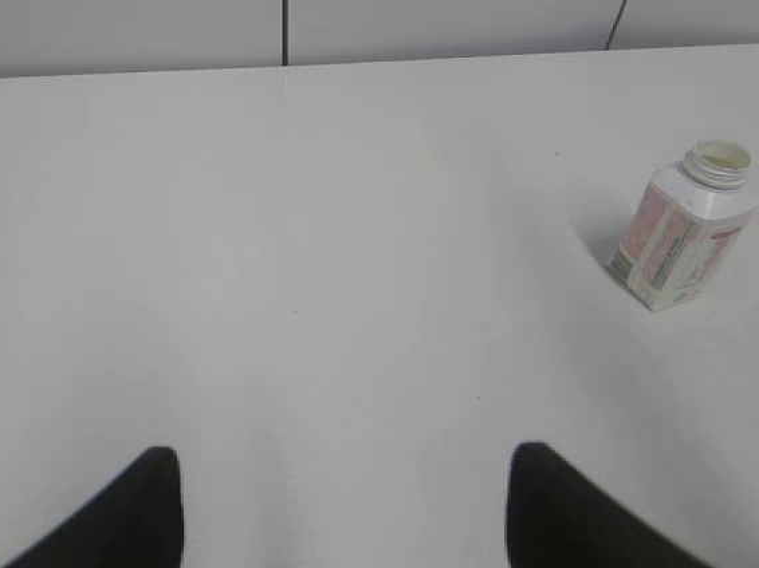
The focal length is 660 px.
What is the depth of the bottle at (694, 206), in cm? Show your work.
Real size ~ 9.0 cm
Edge pixels: (638, 297), (734, 143)
Size in pixels = sqrt((734 - 638)**2 + (297 - 143)**2) = 181 px
Distance from the camera = focal length * real size / size in pixels = 660 * 9.0 / 181 = 32.8 cm
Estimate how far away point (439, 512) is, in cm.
28.1
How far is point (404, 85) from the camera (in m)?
0.534
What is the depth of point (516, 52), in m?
0.593
